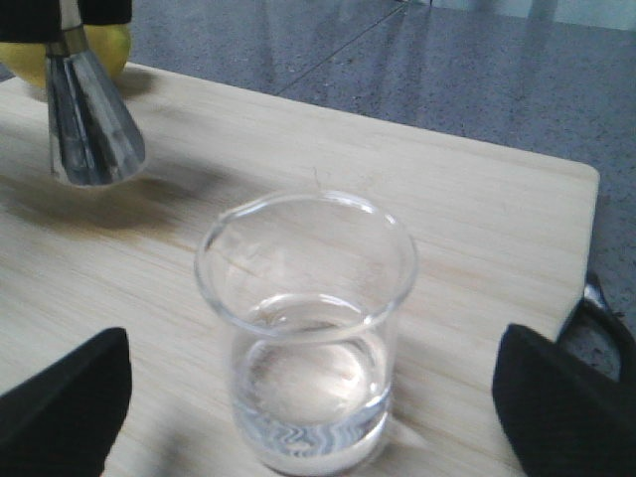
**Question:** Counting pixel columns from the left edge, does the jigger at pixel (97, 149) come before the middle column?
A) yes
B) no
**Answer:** A

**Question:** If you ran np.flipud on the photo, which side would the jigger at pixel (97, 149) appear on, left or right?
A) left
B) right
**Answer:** A

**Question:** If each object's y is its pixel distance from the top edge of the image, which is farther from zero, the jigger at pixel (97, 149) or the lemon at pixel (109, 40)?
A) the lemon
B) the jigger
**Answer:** B

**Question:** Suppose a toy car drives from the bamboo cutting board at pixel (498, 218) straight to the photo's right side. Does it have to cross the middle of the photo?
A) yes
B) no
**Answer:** B

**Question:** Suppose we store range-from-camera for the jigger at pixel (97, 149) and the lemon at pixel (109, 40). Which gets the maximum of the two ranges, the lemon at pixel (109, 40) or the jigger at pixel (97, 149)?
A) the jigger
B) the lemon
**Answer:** B

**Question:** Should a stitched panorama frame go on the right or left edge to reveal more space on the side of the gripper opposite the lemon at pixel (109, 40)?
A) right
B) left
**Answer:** A

